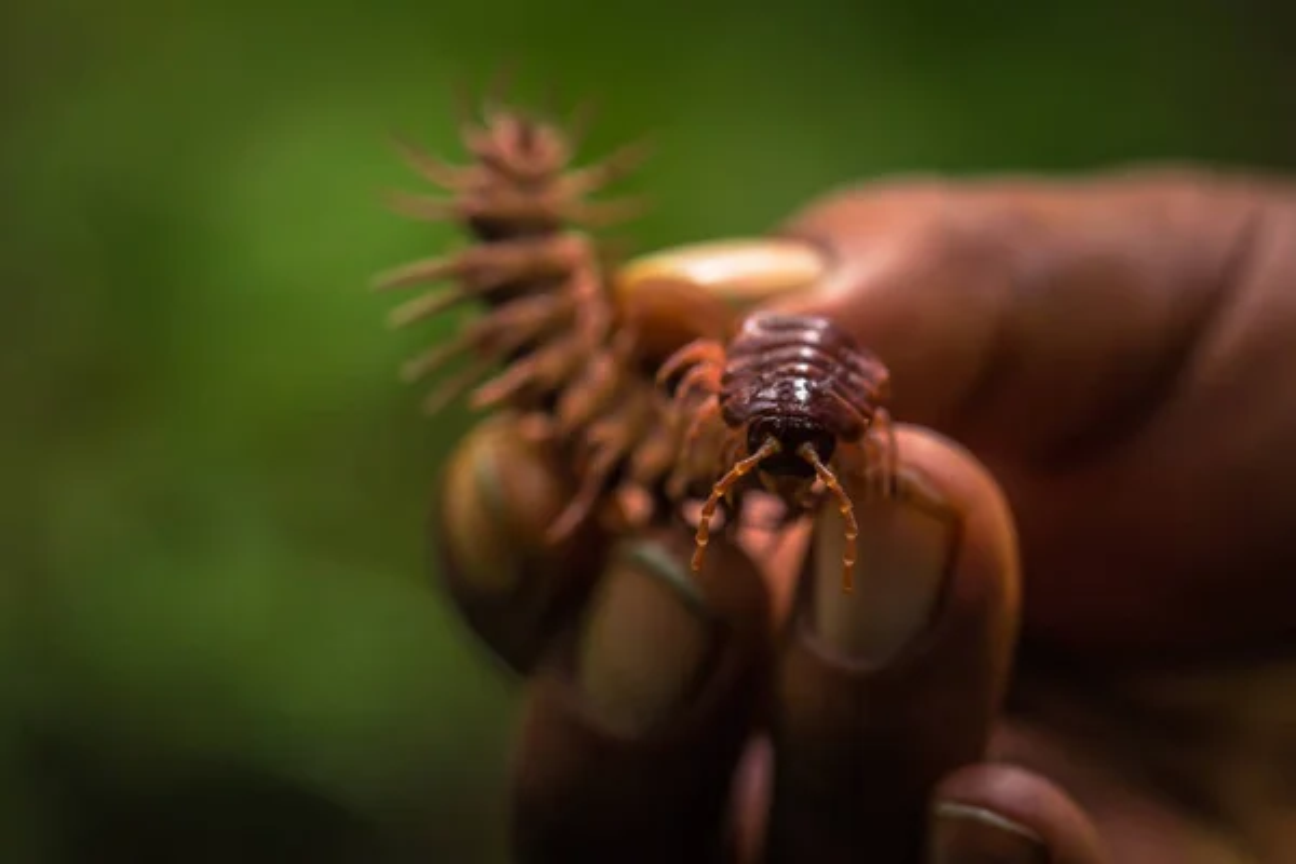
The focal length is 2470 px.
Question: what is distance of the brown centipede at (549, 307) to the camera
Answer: 20.2 cm

